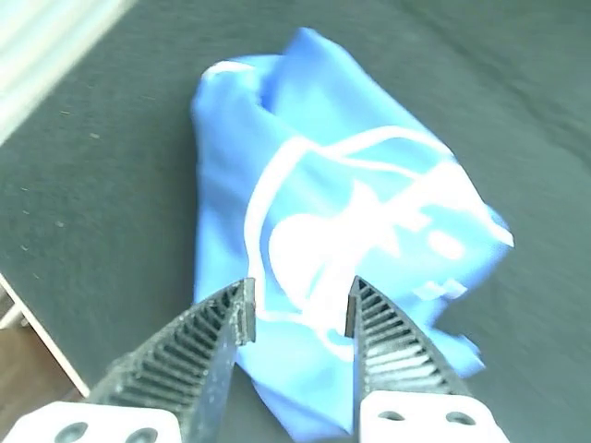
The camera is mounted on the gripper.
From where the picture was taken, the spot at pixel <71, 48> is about 28.9 cm away.
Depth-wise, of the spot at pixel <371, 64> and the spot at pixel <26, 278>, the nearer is the spot at pixel <371, 64>.
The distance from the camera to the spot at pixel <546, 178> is 20.3 cm.
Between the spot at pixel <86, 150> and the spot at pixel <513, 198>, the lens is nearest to the spot at pixel <513, 198>.
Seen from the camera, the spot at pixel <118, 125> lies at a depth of 27.3 cm.
